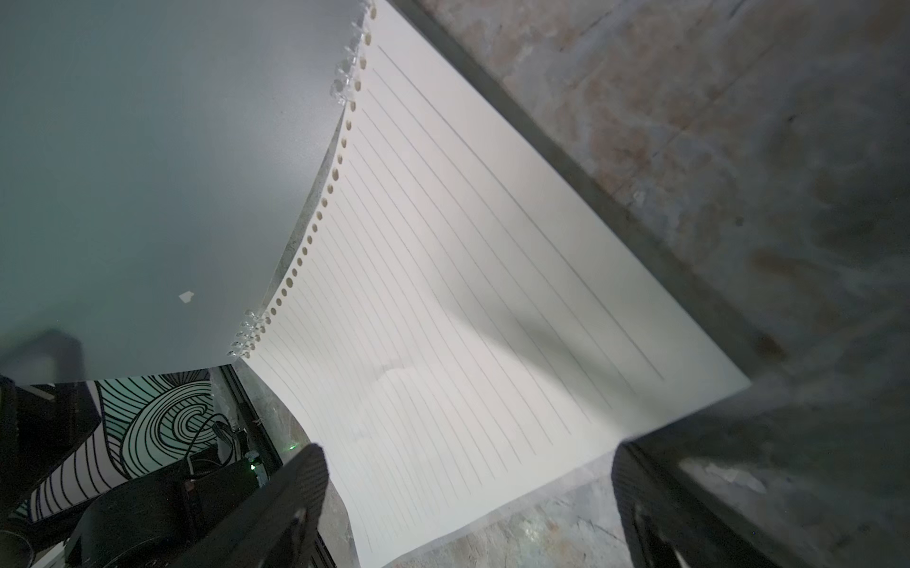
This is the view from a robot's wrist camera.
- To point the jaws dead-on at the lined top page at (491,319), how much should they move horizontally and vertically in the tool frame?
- right: 1.1 centimetres, up: 2.3 centimetres
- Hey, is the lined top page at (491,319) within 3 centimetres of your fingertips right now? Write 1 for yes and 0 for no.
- 0
